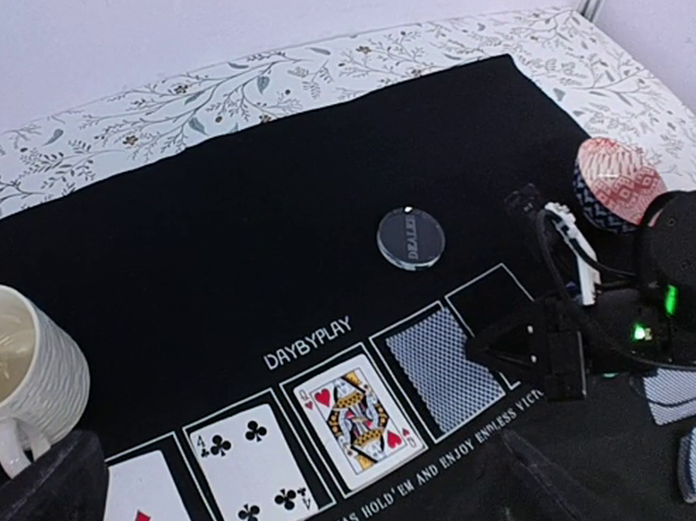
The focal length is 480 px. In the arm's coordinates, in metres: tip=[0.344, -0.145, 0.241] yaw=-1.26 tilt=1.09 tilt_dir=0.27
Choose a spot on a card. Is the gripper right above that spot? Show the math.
Card: pixel (258, 486)
Spot straight below the gripper: (271, 507)
Offset right in the image ≈ -0.009 m
Offset up in the image ≈ 0.015 m
Image right, in the arm's axes = (cos(yaw), sin(yaw)) = (cos(-1.26), sin(-1.26)) = (0.306, -0.952)
Image up, in the arm's axes = (-sin(yaw), cos(yaw)) = (0.952, 0.306)
Move = offset right * image right + offset up * image up = -0.009 * (0.306, -0.952) + 0.015 * (0.952, 0.306) = (0.012, 0.013) m
New position = tip + move = (0.344, -0.145) + (0.012, 0.013) = (0.356, -0.132) m
Distance to move = sqrt(0.012^2 + 0.013^2) = 0.018 m
Lined up (within 0.02 m)? 0.018 < 0.02, so yes
